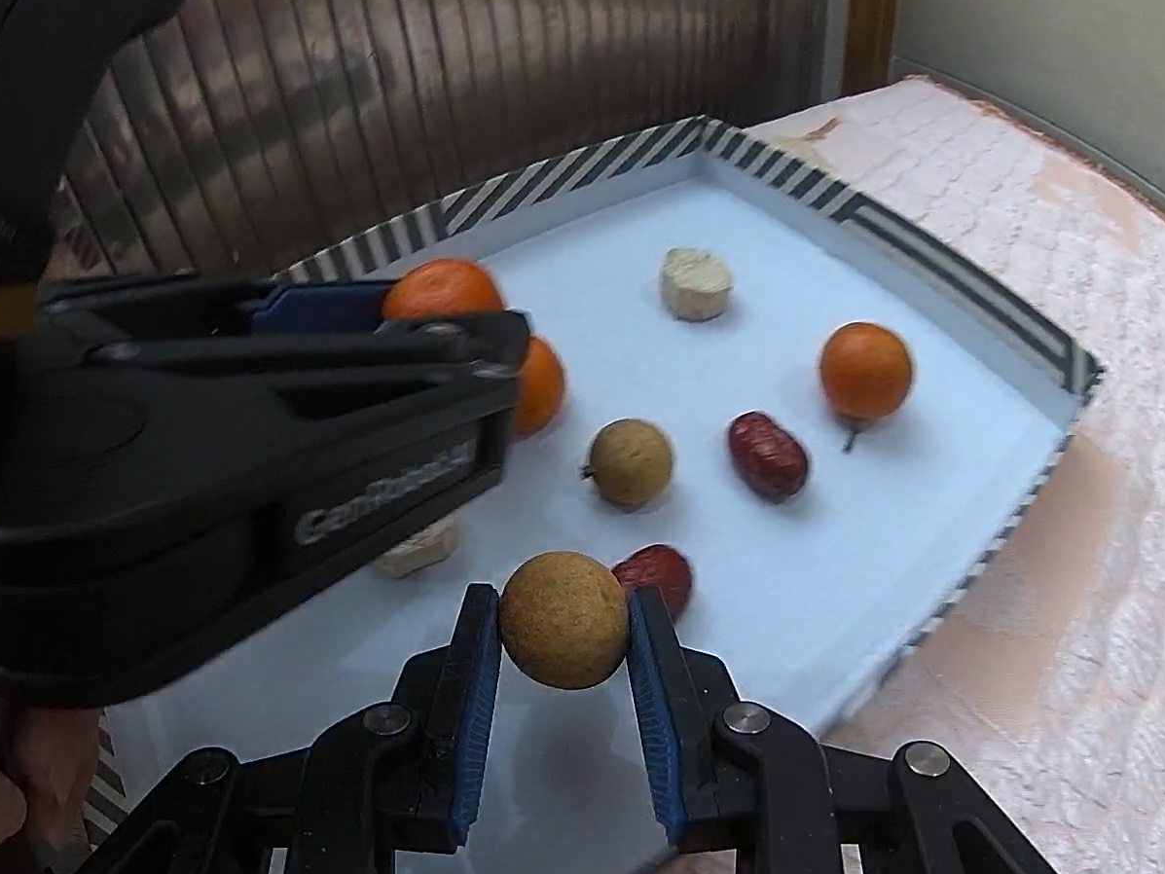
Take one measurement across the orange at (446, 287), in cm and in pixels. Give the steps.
Actual span: about 2.8 cm
Opposite edges: (389, 292), (494, 283)
Span in pixels = sqrt((494 - 389)^2 + (292 - 283)^2) = 105 px
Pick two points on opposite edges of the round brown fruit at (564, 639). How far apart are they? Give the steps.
Actual span: about 2.8 cm
Opposite edges: (556, 552), (570, 689)
Span in pixels = sqrt((570 - 556)^2 + (689 - 552)^2) = 138 px
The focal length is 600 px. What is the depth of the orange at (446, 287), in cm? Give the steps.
Distance = focal length * actual span / span in pixels = 600 * 2.8 / 105 = 16.0 cm
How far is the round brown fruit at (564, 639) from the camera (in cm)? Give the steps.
Distance = focal length * actual span / span in pixels = 600 * 2.8 / 138 = 12.2 cm
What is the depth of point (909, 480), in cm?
16.6
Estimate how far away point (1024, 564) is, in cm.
14.3
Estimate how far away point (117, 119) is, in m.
0.220
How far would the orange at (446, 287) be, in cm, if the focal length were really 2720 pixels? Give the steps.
Distance = focal length * actual span / span in pixels = 2720 * 2.8 / 105 = 72.5 cm
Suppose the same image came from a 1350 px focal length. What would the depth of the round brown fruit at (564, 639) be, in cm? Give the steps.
Distance = focal length * actual span / span in pixels = 1350 * 2.8 / 138 = 27.4 cm
